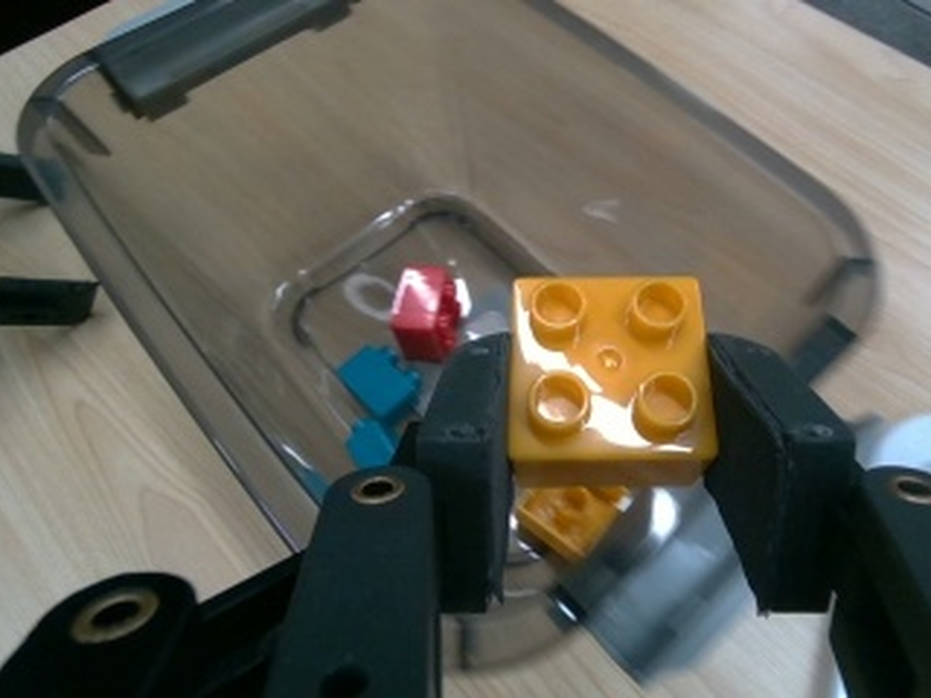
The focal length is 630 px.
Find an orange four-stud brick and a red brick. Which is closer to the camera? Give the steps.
Orange four-stud brick: pixel (612, 382), depth ≈ 9.8 cm
Red brick: pixel (429, 309), depth ≈ 27.0 cm
Comparison: 9.8 < 27.0
Closer: orange four-stud brick
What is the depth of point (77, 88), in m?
0.204
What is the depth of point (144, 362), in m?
0.298
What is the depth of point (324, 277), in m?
0.318
